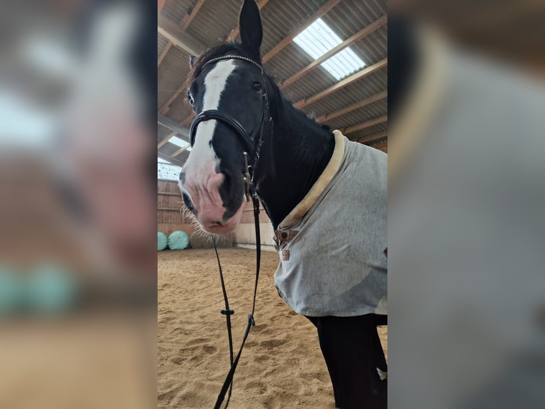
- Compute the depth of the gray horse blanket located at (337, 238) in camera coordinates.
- about 1410 millimeters
